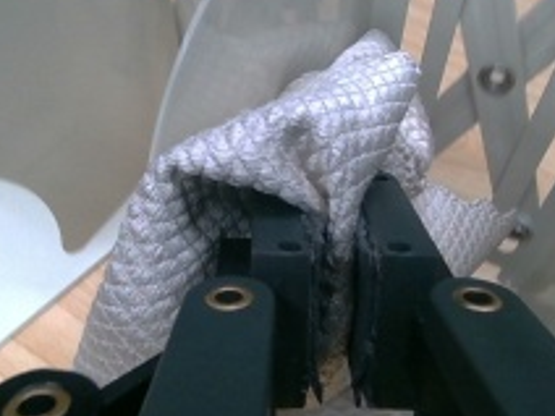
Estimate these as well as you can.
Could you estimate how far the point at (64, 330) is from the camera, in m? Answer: about 0.213 meters
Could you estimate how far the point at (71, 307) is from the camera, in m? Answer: about 0.219 meters
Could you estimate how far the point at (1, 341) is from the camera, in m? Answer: about 0.211 meters
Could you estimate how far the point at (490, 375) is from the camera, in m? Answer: about 0.059 meters
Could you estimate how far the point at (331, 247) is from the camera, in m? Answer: about 0.095 meters
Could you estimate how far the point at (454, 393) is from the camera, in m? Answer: about 0.065 meters
